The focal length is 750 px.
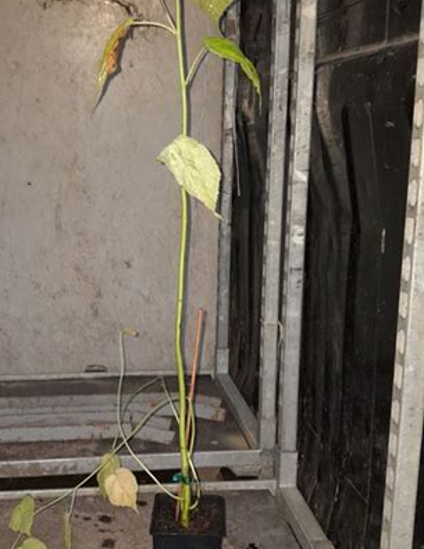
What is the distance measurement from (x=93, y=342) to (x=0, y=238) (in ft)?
1.71

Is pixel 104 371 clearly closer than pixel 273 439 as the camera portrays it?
No

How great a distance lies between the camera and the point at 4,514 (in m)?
1.70

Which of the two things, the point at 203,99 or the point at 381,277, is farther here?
the point at 203,99

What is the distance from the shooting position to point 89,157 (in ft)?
8.85

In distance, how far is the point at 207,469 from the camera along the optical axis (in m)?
2.40

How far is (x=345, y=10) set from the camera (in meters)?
1.51

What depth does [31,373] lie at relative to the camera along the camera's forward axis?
2.82 meters

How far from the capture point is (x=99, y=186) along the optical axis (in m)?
2.72

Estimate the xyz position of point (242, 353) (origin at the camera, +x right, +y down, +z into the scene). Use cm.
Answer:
(10, 27, 254)

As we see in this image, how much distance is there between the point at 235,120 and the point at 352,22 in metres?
1.14

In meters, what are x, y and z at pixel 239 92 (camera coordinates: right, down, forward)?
(0.09, -0.61, 2.53)

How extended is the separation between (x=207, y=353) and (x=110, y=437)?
681 millimetres

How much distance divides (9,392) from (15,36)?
4.08 ft

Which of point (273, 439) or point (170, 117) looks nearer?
point (273, 439)

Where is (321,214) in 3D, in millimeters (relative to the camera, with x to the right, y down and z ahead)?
(244, -133, 1679)

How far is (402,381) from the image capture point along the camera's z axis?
1073 millimetres

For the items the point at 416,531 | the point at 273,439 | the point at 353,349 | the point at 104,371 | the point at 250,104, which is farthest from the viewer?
the point at 104,371

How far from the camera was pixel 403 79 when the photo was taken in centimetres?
125

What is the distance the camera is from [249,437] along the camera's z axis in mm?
2123

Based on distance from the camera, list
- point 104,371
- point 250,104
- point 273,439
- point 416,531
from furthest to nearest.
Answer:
point 104,371 > point 250,104 > point 273,439 > point 416,531

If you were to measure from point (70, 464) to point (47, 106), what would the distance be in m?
1.34

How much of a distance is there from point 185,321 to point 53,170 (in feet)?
2.45
